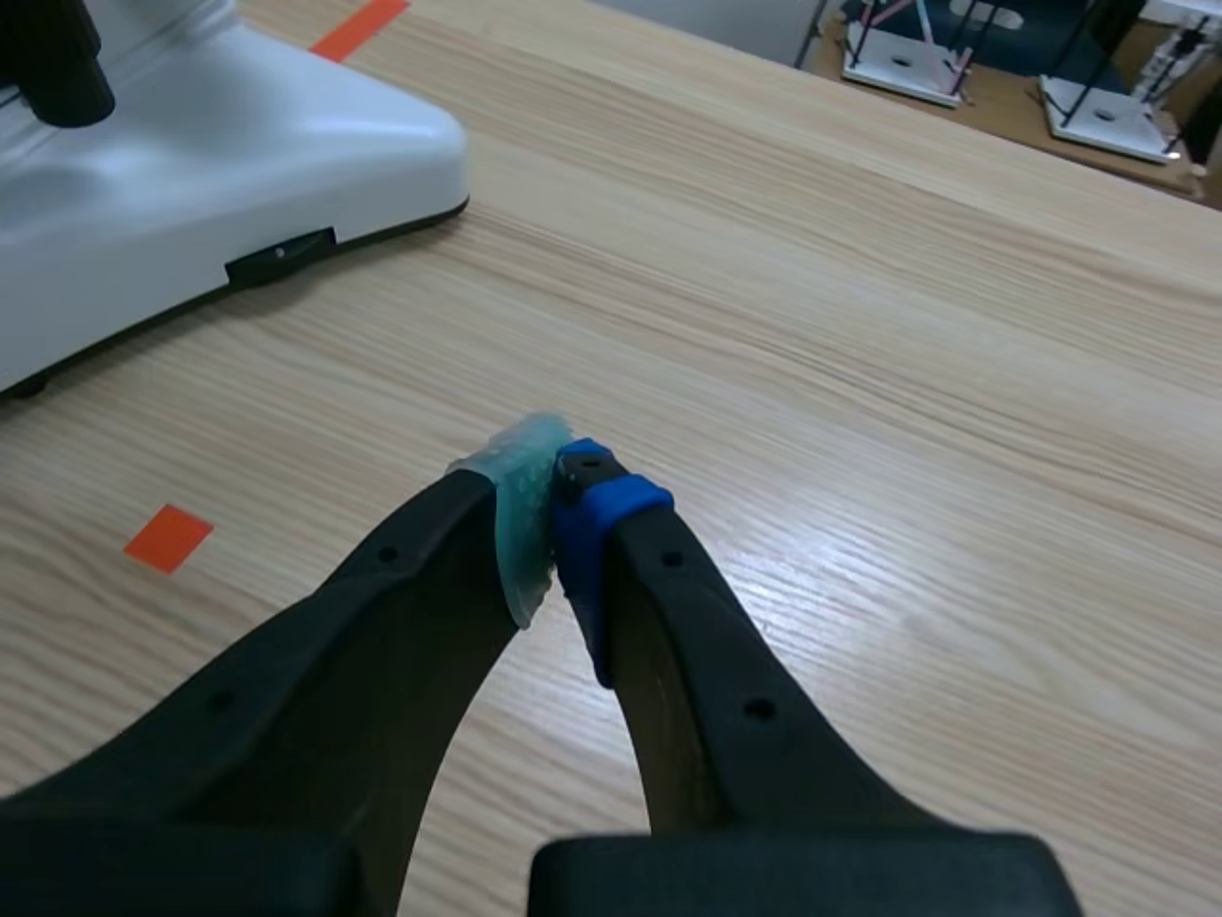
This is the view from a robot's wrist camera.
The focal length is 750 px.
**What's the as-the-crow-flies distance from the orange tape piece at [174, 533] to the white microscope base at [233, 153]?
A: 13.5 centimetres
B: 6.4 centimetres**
A

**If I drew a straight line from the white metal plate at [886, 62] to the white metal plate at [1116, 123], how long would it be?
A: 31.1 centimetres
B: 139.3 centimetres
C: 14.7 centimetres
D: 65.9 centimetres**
A

